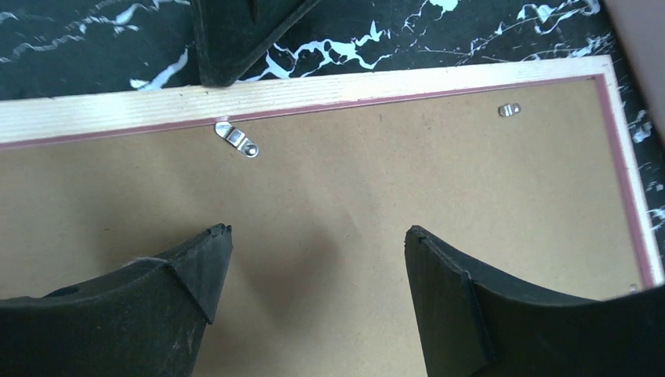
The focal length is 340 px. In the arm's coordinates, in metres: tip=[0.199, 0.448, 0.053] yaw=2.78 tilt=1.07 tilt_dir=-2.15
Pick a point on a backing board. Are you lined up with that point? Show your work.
Backing board: pixel (361, 172)
Where the gripper would land, going straight down: (298, 234)
Error right in the image ≈ 0.035 m
Error up in the image ≈ 0.035 m
Image right, in the arm's axes = (cos(yaw), sin(yaw)) = (cos(2.78), sin(2.78)) = (-0.935, 0.354)
Image up, in the arm's axes = (-sin(yaw), cos(yaw)) = (-0.354, -0.935)
Move = error right × image right + error up × image up = 0.035 × (-0.935, 0.354) + 0.035 × (-0.354, -0.935) = (-0.045, -0.020) m
New position = tip + move = (0.199, 0.448) + (-0.045, -0.020) = (0.154, 0.428) m
Length of the move = √((-0.045)² + (-0.020)²) = 0.049 m
Lined up (within 0.02 m)? 0.049 ≥ 0.02, so no
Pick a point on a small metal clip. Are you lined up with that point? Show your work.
Small metal clip: pixel (227, 131)
Where the gripper would land, going straight down: (298, 234)
Error right in the image ≈ -0.036 m
Error up in the image ≈ 0.048 m
Image right, in the arm's axes = (cos(yaw), sin(yaw)) = (cos(2.78), sin(2.78)) = (-0.935, 0.354)
Image up, in the arm's axes = (-sin(yaw), cos(yaw)) = (-0.354, -0.935)
Move = error right × image right + error up × image up = -0.036 × (-0.935, 0.354) + 0.048 × (-0.354, -0.935) = (0.017, -0.058) m
New position = tip + move = (0.199, 0.448) + (0.017, -0.058) = (0.216, 0.390) m
Length of the move = √(0.017² + (-0.058)²) = 0.060 m
Lined up (within 0.02 m)? 0.060 ≥ 0.02, so no
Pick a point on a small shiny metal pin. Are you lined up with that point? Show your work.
Small shiny metal pin: pixel (509, 109)
Where the gripper would land, going straight down: (298, 234)
Error right in the image ≈ 0.152 m
Error up in the image ≈ 0.089 m
Image right, in the arm's axes = (cos(yaw), sin(yaw)) = (cos(2.78), sin(2.78)) = (-0.935, 0.354)
Image up, in the arm's axes = (-sin(yaw), cos(yaw)) = (-0.354, -0.935)
Move = error right × image right + error up × image up = 0.152 × (-0.935, 0.354) + 0.089 × (-0.354, -0.935) = (-0.174, -0.029) m
New position = tip + move = (0.199, 0.448) + (-0.174, -0.029) = (0.025, 0.419) m
Length of the move = √((-0.174)² + (-0.029)²) = 0.176 m
Lined up (within 0.02 m)? 0.176 ≥ 0.02, so no
